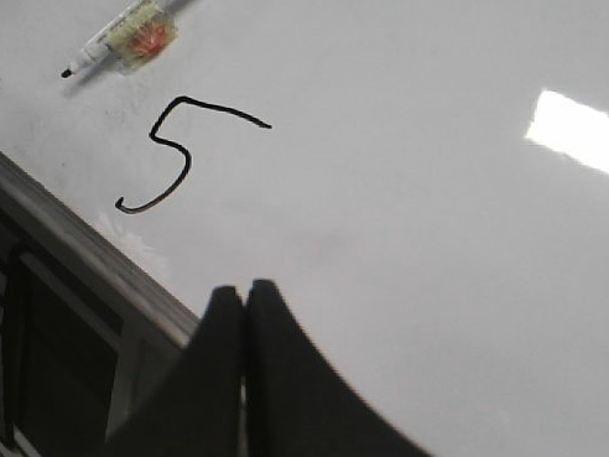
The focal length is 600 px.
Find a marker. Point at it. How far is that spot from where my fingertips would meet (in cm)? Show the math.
Where the fingertips would meet: at (251, 328), depth ≈ 11.7 cm
Marker: at (136, 35), depth ≈ 42.3 cm
Forward = object depth - fingertip depth = 42.3 - 11.7 = 30.6 cm
Right of the fingertips ≈ -7.8 cm
Down from the fingertips ≈ -12.1 cm
Straight-line distance = sqrt(forward^2 + right^2 + down^2) = sqrt(30.6^2 + (-7.8)^2 + (-12.1)^2) = 33.8 cm
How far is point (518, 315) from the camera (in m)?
0.29
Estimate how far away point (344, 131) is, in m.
0.36
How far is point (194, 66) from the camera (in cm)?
41.5
